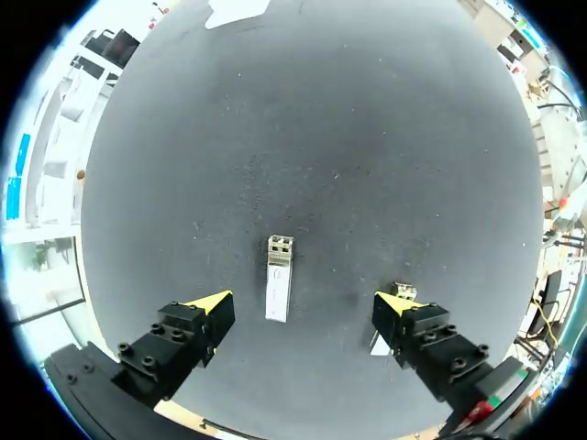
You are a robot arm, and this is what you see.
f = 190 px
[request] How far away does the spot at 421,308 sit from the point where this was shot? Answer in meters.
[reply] 0.076 m
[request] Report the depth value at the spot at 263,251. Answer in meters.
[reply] 0.117 m
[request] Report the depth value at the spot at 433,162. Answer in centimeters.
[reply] 10.5 cm
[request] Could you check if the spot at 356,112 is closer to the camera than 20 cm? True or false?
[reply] true
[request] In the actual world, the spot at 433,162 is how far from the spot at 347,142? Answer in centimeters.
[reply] 6.3 cm
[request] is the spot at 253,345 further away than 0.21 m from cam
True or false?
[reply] false
